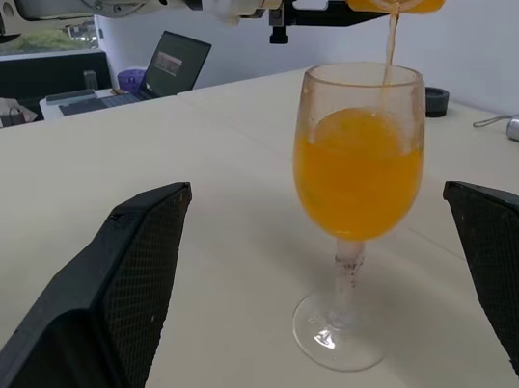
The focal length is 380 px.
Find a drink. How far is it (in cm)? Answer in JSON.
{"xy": [358, 171], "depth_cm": 17.7}
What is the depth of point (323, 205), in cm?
19.3
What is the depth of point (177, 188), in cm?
9.6
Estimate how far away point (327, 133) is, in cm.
18.1
